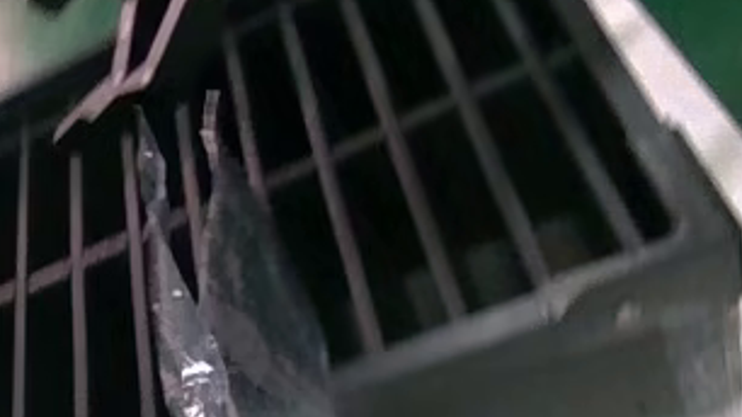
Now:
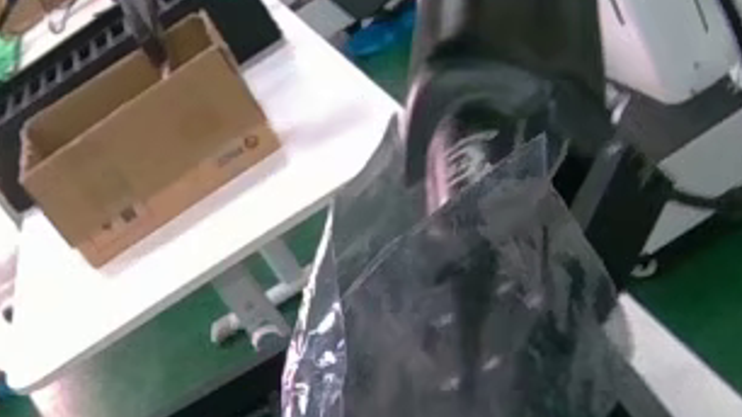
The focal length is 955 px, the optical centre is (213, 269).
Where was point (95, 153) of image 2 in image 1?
out of view
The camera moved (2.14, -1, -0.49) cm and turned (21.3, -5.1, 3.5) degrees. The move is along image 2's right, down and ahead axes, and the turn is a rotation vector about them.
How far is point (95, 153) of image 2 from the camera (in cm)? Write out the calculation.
Same point in image 1: out of view, so can't triangulate
Estimated depth ≈ 121.4 cm
